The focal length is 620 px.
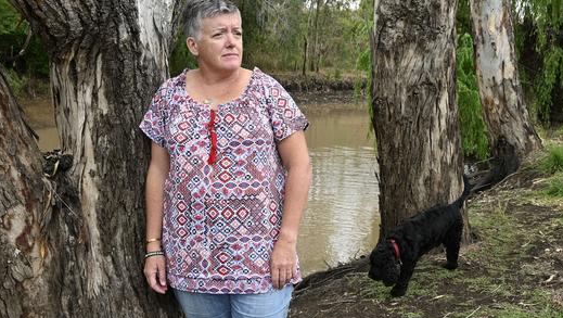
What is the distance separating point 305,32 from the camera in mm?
27858

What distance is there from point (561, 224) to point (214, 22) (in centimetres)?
376

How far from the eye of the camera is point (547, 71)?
403 inches

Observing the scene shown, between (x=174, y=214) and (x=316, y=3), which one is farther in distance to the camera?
(x=316, y=3)

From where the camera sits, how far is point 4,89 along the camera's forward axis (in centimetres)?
257

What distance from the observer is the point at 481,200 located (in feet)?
20.2

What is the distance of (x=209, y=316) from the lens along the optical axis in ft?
8.22

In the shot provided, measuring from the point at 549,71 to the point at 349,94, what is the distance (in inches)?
675

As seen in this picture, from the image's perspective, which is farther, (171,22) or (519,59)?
(519,59)

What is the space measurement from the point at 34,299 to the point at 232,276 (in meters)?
0.89

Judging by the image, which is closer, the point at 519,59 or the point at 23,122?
the point at 23,122

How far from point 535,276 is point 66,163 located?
9.72 feet

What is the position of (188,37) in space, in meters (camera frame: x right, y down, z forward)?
(-0.37, -0.49, 2.50)

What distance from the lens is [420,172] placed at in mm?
4329

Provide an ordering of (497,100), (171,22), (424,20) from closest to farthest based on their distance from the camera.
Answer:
(171,22) < (424,20) < (497,100)

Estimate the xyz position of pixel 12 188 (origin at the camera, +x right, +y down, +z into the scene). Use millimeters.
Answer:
(-1079, 117, 2529)

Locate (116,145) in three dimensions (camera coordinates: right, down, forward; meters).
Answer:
(-0.73, -0.06, 2.76)

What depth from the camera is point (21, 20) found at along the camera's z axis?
115 inches

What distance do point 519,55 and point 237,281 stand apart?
31.8 feet

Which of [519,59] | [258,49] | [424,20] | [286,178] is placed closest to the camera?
[286,178]

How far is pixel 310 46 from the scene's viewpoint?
29421 millimetres

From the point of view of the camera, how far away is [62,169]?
277cm

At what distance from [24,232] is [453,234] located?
2.68 metres
